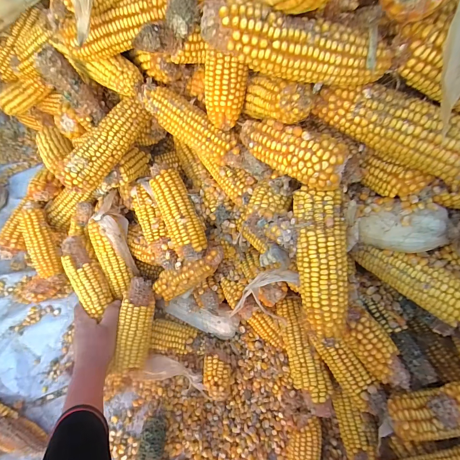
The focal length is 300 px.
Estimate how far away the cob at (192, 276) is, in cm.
47.6
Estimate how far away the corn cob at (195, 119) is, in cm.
37.0
